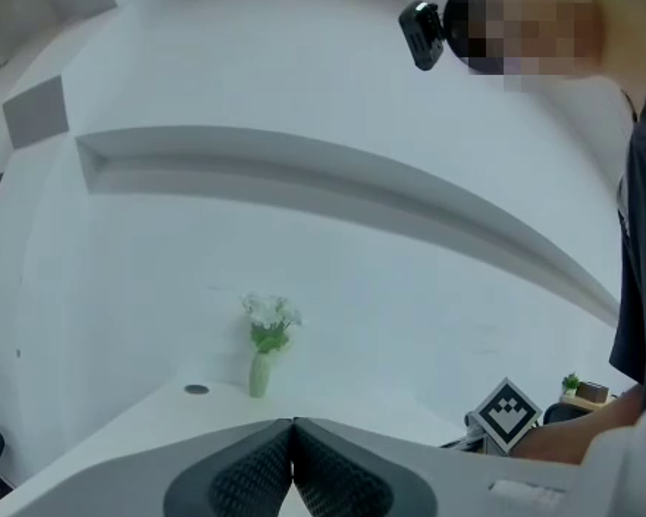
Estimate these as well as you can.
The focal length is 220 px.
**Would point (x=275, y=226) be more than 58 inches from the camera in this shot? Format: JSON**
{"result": false}

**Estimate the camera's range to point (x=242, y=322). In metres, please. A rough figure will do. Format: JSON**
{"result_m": 0.62}

